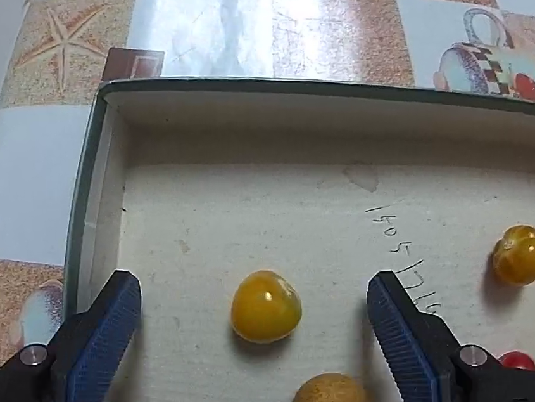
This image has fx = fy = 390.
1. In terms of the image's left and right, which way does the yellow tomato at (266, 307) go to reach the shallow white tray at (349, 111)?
right
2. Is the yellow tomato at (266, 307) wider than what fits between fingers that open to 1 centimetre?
yes
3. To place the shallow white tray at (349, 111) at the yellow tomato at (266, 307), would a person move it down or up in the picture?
down
